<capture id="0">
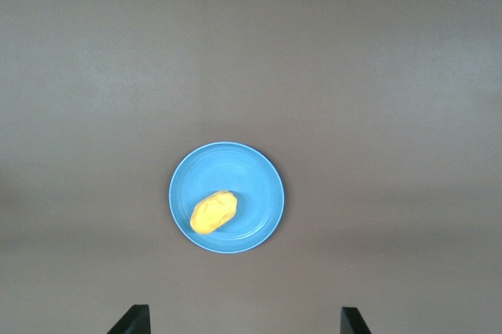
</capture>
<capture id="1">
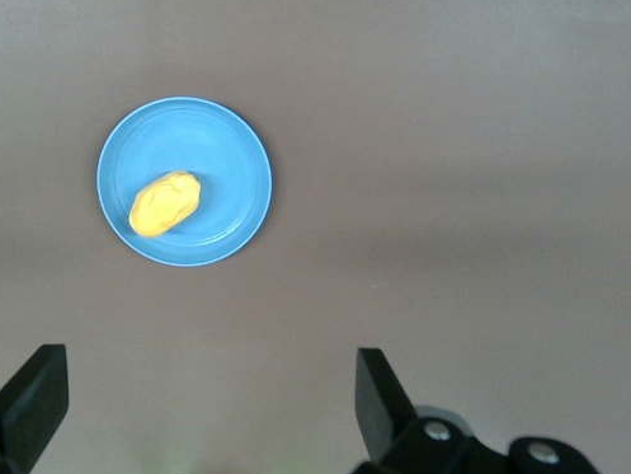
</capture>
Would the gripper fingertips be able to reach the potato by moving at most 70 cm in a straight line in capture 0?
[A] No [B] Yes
[B]
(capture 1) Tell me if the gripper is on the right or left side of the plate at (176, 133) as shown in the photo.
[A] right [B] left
[A]
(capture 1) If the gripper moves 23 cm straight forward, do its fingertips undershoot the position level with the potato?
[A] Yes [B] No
[A]
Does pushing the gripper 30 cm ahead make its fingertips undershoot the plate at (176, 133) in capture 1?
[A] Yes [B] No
[A]
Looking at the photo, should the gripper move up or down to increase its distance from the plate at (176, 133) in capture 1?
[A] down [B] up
[A]
